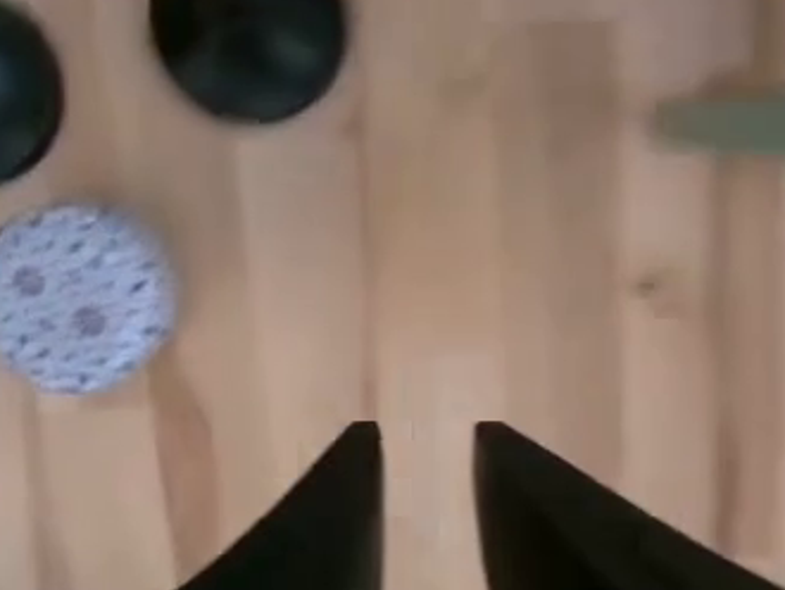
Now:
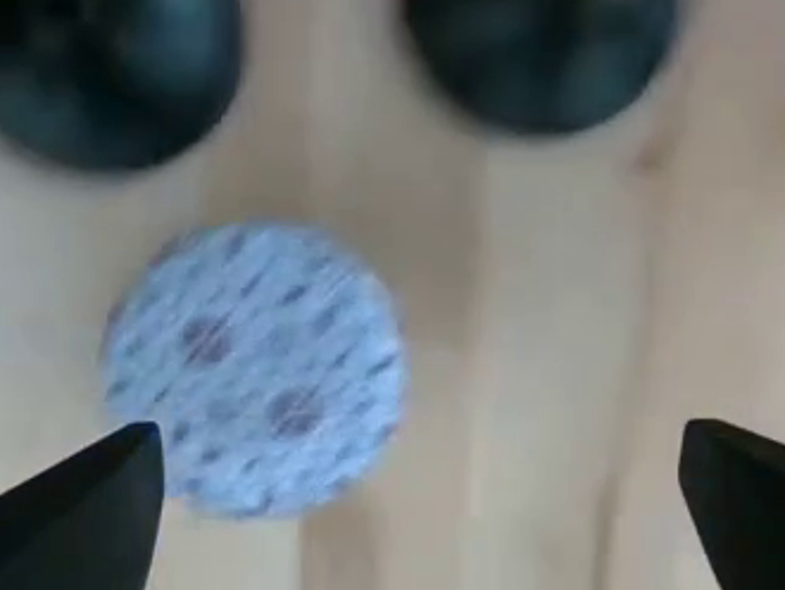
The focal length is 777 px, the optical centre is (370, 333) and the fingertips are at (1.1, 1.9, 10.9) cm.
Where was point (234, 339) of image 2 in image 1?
[45, 278]
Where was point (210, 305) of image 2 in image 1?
[28, 259]
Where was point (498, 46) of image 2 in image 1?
[212, 70]
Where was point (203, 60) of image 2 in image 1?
[28, 106]
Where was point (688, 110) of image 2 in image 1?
[372, 89]
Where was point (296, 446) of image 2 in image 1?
[94, 343]
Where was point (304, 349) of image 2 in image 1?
[88, 281]
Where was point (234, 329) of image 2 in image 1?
[44, 272]
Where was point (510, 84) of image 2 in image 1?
[231, 93]
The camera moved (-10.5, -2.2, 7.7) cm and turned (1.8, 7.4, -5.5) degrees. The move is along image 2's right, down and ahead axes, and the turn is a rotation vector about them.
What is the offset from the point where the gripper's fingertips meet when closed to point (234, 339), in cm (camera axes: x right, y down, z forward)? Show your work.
Match in image 1: (45, 278)
Lens distortion: small
Corrected for the turn = (45, 278) rotated by (-1.8, -7.4, 5.5) degrees = (-73, 262)
Parallax in x = -73 − 234 = -307 px
Pixels from centre = -73 − 370 = -443 px
Depth = (focal length × move right − pixels from centre × move ahead) / parallax = (777 × (-10.5) − (-443) × 7.7) / (-307) = (-8158.5 − (-3411.1)) / (-307) = -4747.4 / (-307) = 15.5 cm
Right of the camera = (x − centre x) × depth / focal length = (234 − 370) × 15.5 / 777 = -2.7 cm
Down from the camera = (y − centre y) × depth / focal length = (339 − 333) × 15.5 / 777 = 0.1 cm
Offset = (right, down, depth) − fingertips = (-2.7, 0.1, 15.5) − (1.1, 1.9, 10.9) = (-3.8, -1.8, 4.6) cm
Between the fingers? no
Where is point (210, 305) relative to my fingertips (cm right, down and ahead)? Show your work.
Match in image 1: (28, 259)
Lens distortion: small
Corrected for the turn = (28, 259) rotated by (-1.8, -7.4, 5.5) degrees = (-90, 240)
Parallax in x = -90 − 210 = -300 px
Pixels from centre = -90 − 370 = -460 px
Depth = (focal length × move right − pixels from centre × move ahead) / parallax = (777 × (-10.5) − (-460) × 7.7) / (-300) = (-8158.5 − (-3542)) / (-300) = -4616.5 / (-300) = 15.4 cm
Right of the camera = (x − centre x) × depth / focal length = (210 − 370) × 15.4 / 777 = -3.2 cm
Down from the camera = (y − centre y) × depth / focal length = (305 − 333) × 15.4 / 777 = -0.6 cm
Offset = (right, down, depth) − fingertips = (-3.2, -0.6, 15.4) − (1.1, 1.9, 10.9) = (-4.3, -2.5, 4.5) cm
Between the fingers? no
